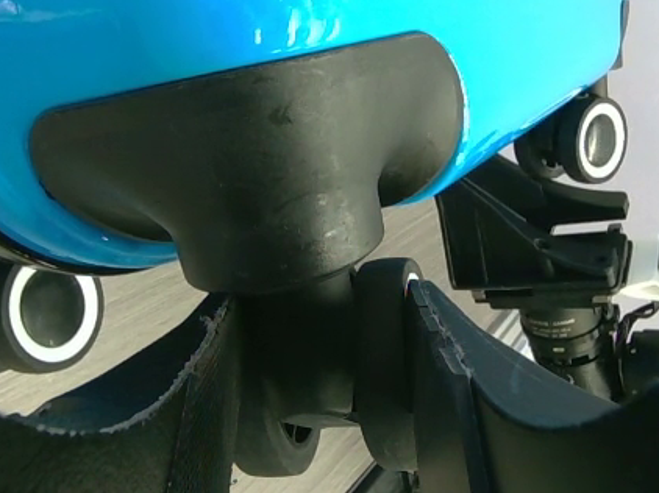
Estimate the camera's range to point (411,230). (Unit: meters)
0.615

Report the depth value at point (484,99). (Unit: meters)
0.163

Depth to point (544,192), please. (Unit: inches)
16.1

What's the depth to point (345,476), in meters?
0.522

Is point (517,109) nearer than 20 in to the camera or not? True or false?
true

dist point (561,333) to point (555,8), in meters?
0.252

